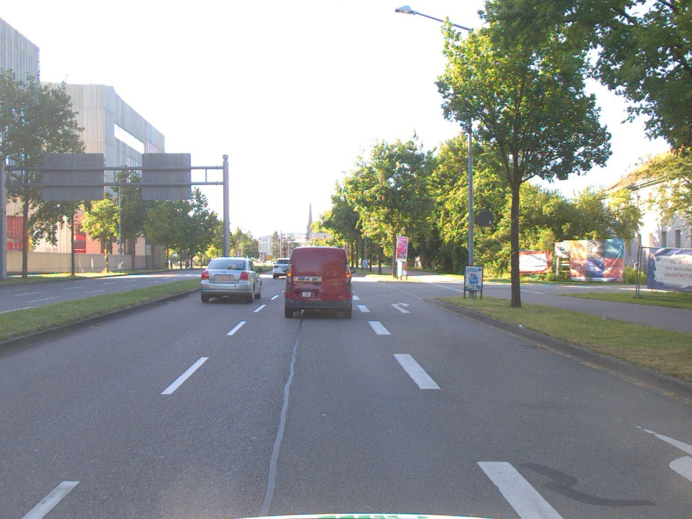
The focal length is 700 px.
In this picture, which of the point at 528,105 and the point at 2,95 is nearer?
the point at 528,105

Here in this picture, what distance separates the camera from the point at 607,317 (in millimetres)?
16798

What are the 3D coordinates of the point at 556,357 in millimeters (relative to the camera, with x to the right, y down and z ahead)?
(3388, 1503, 11273)

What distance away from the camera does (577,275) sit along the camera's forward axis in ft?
149

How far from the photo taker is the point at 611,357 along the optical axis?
10.6 m

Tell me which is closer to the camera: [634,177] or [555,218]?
[634,177]

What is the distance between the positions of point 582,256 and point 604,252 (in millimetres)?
1888

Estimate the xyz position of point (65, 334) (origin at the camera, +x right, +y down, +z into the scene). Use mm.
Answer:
(-5286, 1352, 13084)

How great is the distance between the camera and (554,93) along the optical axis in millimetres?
17797

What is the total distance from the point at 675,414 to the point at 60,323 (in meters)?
10.7

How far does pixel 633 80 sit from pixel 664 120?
2.41 feet

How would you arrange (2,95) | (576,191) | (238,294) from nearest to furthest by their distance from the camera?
(238,294)
(2,95)
(576,191)

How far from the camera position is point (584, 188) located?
174 ft

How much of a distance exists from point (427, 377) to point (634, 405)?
258 cm

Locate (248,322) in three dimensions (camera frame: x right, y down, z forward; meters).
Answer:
(-2.30, 1.42, 16.33)

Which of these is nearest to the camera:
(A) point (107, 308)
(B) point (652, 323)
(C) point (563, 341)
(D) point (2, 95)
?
(C) point (563, 341)

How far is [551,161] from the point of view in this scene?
19.0 m

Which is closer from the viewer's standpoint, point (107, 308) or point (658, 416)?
point (658, 416)

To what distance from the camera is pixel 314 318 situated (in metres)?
17.8

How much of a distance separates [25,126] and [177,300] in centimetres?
3247

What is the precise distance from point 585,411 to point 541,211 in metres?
47.0

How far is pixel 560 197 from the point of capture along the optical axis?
55.3 metres

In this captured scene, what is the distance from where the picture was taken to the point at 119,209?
6903 cm
